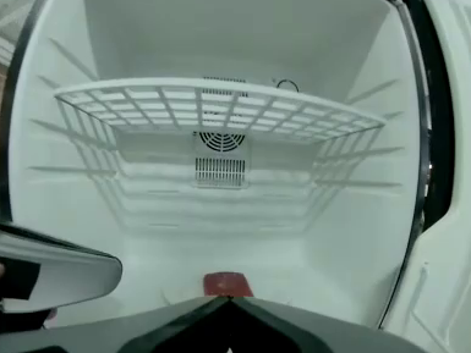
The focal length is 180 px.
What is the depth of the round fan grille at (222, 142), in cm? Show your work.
Real span ~ 6.3 cm
Opposite edges: (202, 141), (240, 144)
Span in the image = sqrt((240 - 202)**2 + (144 - 141)**2) = 38 px
Depth = focal length * real span / span in the image = 180 * 6.3 / 38 = 29.8 cm
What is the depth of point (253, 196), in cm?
33.3
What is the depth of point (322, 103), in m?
0.152
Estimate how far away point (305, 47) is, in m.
0.226
